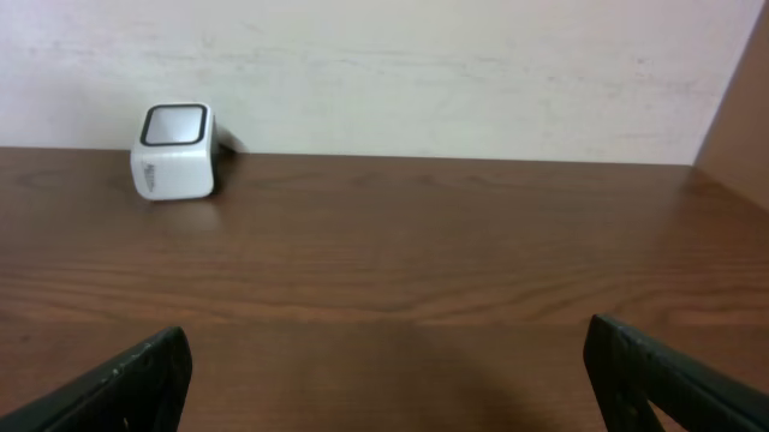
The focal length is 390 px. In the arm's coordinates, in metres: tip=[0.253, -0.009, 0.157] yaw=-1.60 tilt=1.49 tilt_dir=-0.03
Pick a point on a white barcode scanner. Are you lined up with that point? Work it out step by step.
White barcode scanner: pixel (174, 149)
Spot straight below the gripper: below the image
Error right in the image ≈ -0.241 m
Error up in the image ≈ 0.364 m
Image right, in the arm's axes = (cos(yaw), sin(yaw)) = (cos(-1.60), sin(-1.60)) = (-0.029, -1.000)
Image up, in the arm's axes = (-sin(yaw), cos(yaw)) = (1.000, -0.029)
Move = error right · image right + error up · image up = -0.241 · (-0.029, -1.000) + 0.364 · (1.000, -0.029) = (0.371, 0.230) m
New position = tip + move = (0.253, -0.009) + (0.371, 0.230) = (0.624, 0.221) m
Distance to move = √(0.371² + 0.230²) = 0.437 m
Lined up (within 0.02 m)? 0.437 ≥ 0.02, so no
